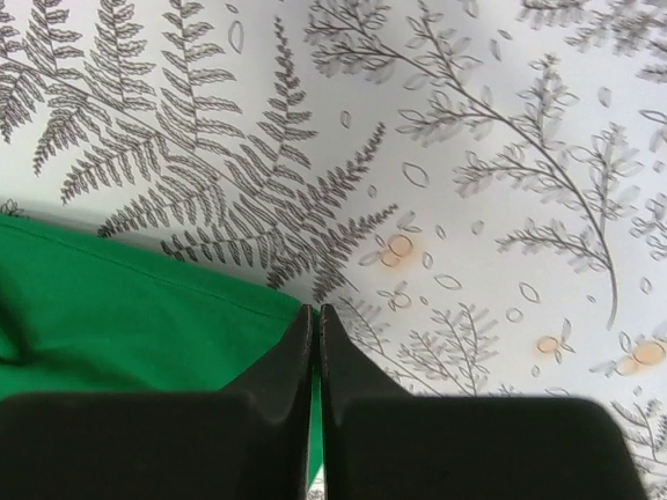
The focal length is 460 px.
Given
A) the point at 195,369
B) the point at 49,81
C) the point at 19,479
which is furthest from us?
the point at 195,369

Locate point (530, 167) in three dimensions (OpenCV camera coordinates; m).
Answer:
(0.064, -0.027, 0.150)

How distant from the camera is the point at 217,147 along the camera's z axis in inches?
5.81

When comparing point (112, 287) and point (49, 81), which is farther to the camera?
point (112, 287)

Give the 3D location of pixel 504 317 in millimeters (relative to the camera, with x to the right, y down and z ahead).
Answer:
(67, 27, 180)

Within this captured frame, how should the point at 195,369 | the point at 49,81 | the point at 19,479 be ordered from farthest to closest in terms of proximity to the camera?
the point at 195,369, the point at 49,81, the point at 19,479

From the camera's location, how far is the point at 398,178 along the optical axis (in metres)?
0.153

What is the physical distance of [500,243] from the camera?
164mm

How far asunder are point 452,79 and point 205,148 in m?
0.080

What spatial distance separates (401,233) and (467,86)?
0.052 m

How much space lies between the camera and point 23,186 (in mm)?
155

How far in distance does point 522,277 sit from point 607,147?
0.052m

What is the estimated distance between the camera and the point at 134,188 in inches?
6.08

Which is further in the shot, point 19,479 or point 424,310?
point 424,310

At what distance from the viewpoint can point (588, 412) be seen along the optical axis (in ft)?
0.110

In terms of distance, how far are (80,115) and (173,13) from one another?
1.77 inches

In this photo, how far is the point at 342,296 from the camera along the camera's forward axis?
0.578ft

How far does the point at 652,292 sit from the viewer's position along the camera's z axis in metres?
0.174

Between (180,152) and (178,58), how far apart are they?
0.095 feet

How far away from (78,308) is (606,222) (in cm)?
19.6

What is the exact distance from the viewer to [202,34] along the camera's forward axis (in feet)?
0.430

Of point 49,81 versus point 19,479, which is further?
point 49,81

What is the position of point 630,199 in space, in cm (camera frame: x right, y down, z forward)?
(10.1, -1.7, 15.6)
